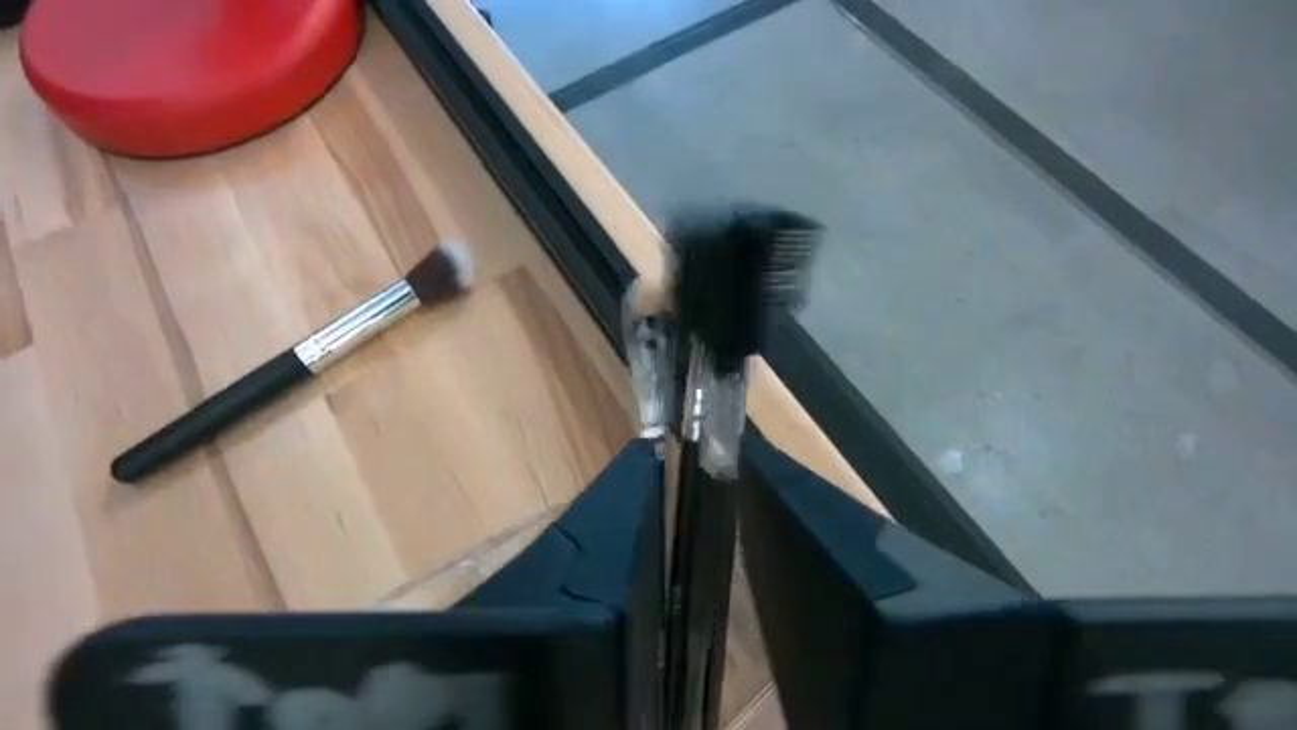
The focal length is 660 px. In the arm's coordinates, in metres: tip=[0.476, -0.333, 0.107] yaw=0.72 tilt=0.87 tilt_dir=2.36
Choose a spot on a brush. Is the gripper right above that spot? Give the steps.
Brush: pixel (700, 386)
Going straight down, the gripper lands at: (708, 470)
Offset right in the image ≈ -0.001 m
Offset up in the image ≈ 0.008 m
Image right, in the arm's axes = (cos(yaw), sin(yaw)) = (cos(0.72), sin(0.72)) = (0.752, 0.659)
Image up, in the arm's axes = (-sin(yaw), cos(yaw)) = (-0.659, 0.752)
Move = offset right × image right + offset up × image up = -0.001 × (0.752, 0.659) + 0.008 × (-0.659, 0.752) = (-0.006, 0.005) m
New position = tip + move = (0.476, -0.333) + (-0.006, 0.005) = (0.470, -0.328) m
Distance to move = √((-0.006)² + 0.005²) = 0.008 m
Lined up (within 0.02 m)? 0.008 < 0.02, so yes
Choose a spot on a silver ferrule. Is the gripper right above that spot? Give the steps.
Silver ferrule: pixel (653, 386)
Going straight down, the gripper lands at: (708, 470)
Offset right in the image ≈ -0.009 m
Offset up in the image ≈ 0.013 m
Image right, in the arm's axes = (cos(yaw), sin(yaw)) = (cos(0.72), sin(0.72)) = (0.752, 0.659)
Image up, in the arm's axes = (-sin(yaw), cos(yaw)) = (-0.659, 0.752)
Move = offset right × image right + offset up × image up = -0.009 × (0.752, 0.659) + 0.013 × (-0.659, 0.752) = (-0.015, 0.004) m
New position = tip + move = (0.476, -0.333) + (-0.015, 0.004) = (0.461, -0.329) m
Distance to move = √((-0.015)² + 0.004²) = 0.016 m
Lined up (within 0.02 m)? 0.016 < 0.02, so yes
